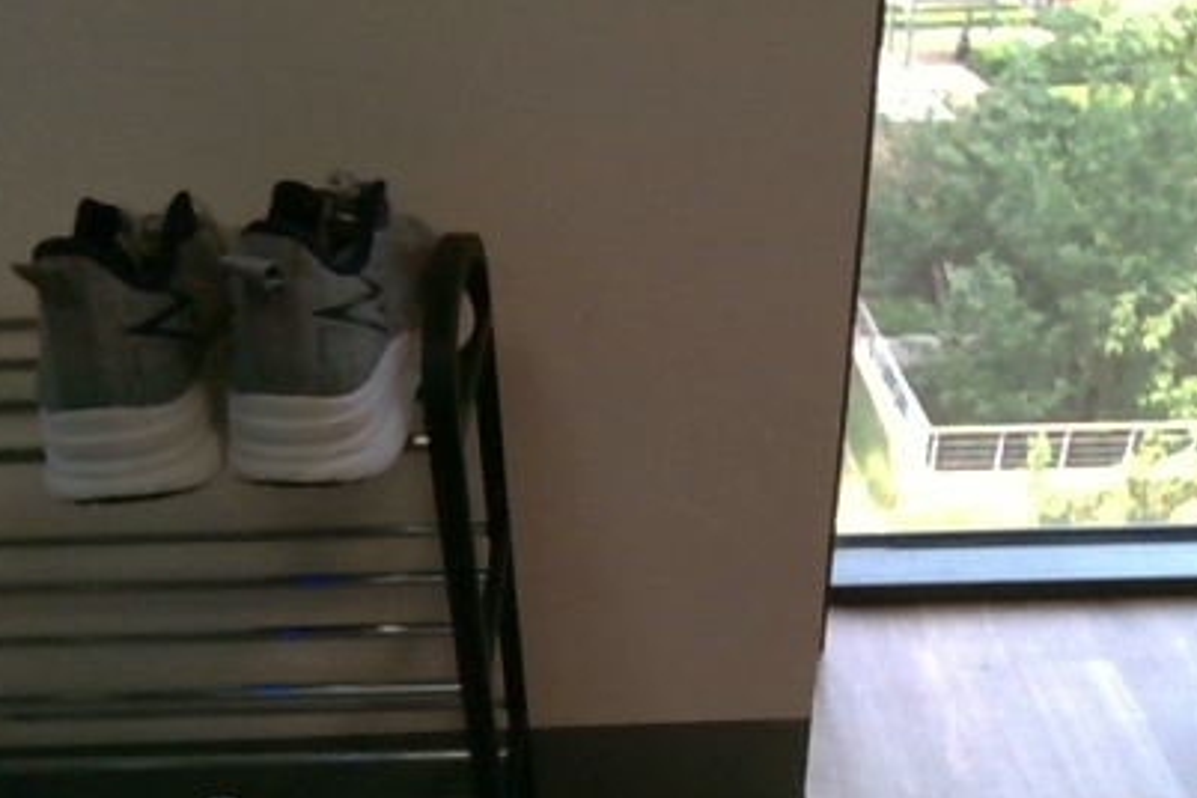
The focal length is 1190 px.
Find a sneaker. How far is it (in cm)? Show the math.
Pixel: (132, 296)
Opposite edges: (115, 210), (137, 495)
Size in pixels = √((137 − 115)² + (495 − 210)²) = 286 px
Physical size ≈ 13.8 cm
Distance from the camera = focal length × physical size / size in pixels = 1190 × 13.8 / 286 = 57.4 cm
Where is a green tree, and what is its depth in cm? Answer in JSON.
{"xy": [1094, 239], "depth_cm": 121.0}
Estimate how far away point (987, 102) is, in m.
1.121
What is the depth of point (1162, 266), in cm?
123.3
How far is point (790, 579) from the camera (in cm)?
85.2
